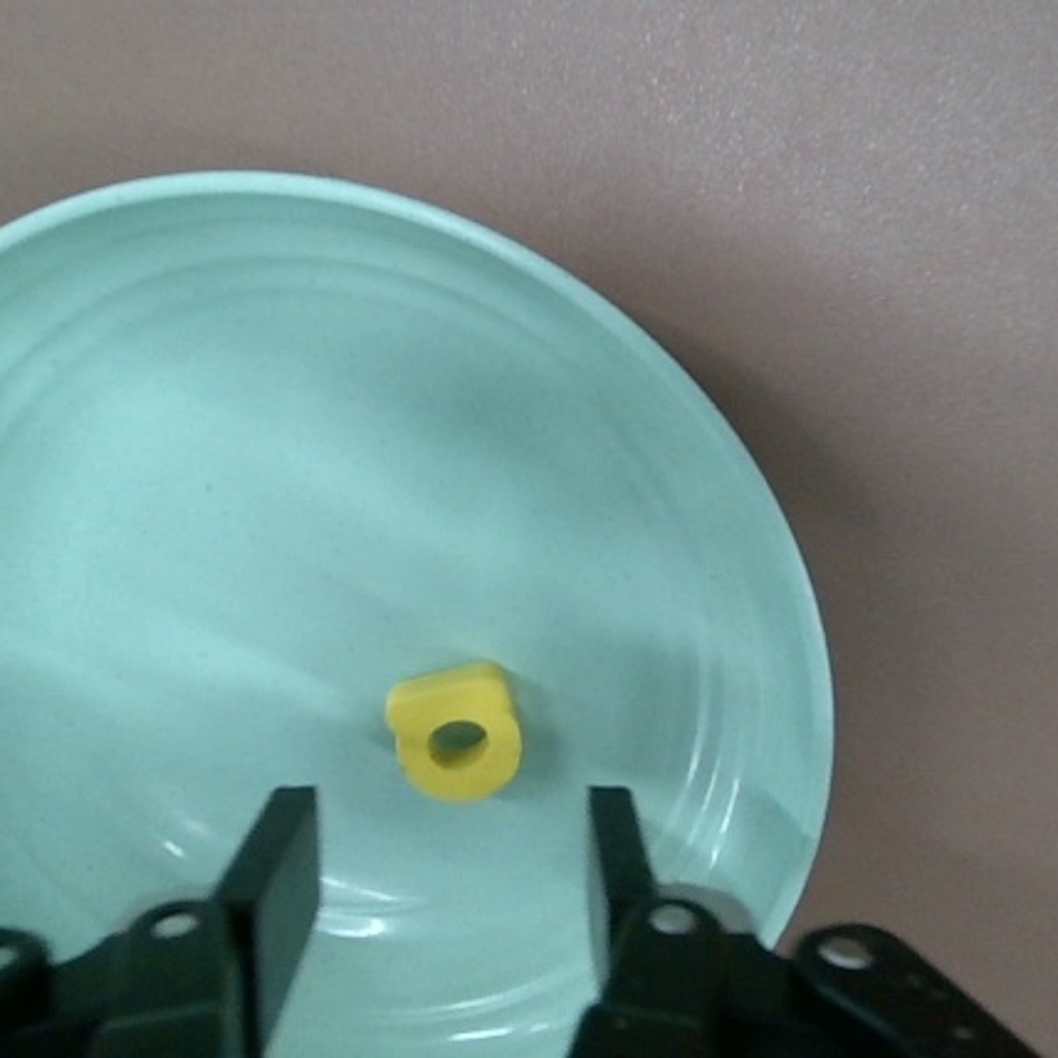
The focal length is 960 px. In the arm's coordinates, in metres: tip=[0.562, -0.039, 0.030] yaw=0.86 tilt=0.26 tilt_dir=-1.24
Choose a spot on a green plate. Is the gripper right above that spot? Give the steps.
Green plate: pixel (85, 515)
Going straight down, the gripper lands at: (467, 776)
Gap right in the picture ≈ -0.078 m
Gap up in the picture ≈ 0.045 m
Picture right, in the arm's axes = (cos(yaw), sin(yaw)) = (cos(0.86), sin(0.86)) = (0.652, 0.758)
Picture up, in the arm's axes = (-sin(yaw), cos(yaw)) = (-0.758, 0.652)
Move = gap right × picture right + gap up × picture up = -0.078 × (0.652, 0.758) + 0.045 × (-0.758, 0.652) = (-0.085, -0.030) m
Target = tip + move = (0.562, -0.039) + (-0.085, -0.030) = (0.477, -0.069) m
Length of the move = √((-0.085)² + (-0.030)²) = 0.090 m
Lined up (within 0.02 m)? 0.090 ≥ 0.02, so no
